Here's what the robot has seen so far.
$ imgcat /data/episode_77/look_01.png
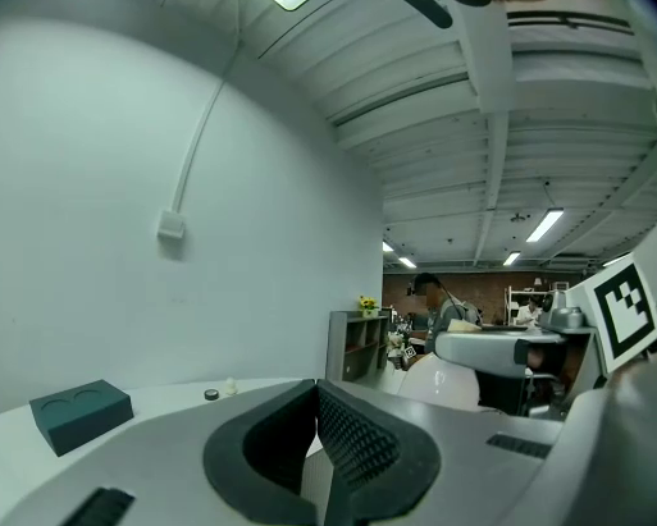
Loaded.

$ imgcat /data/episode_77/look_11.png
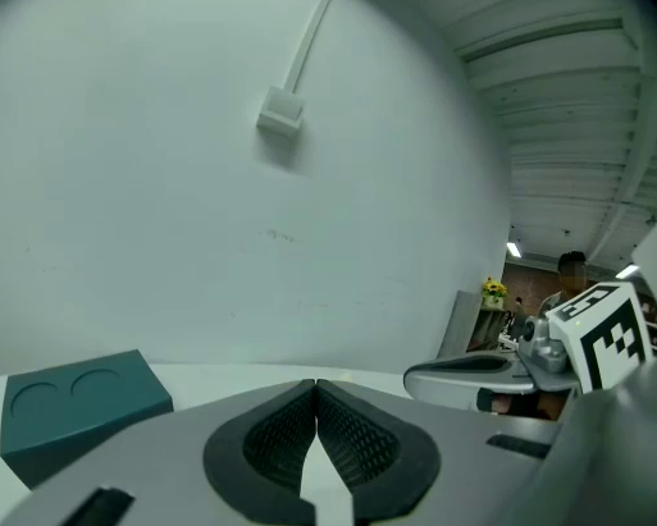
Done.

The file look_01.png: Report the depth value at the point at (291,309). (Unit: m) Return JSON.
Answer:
{"estimate_m": 1.04}
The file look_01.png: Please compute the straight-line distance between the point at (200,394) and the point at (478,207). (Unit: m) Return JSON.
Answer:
{"estimate_m": 3.65}
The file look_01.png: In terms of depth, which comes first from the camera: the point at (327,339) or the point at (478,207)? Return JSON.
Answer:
{"estimate": "point at (327,339)"}
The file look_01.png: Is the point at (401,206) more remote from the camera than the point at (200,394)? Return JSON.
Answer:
{"estimate": true}
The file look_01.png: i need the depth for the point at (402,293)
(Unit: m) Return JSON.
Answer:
{"estimate_m": 4.36}
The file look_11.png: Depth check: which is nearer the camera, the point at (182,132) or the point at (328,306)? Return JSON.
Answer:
{"estimate": "point at (182,132)"}
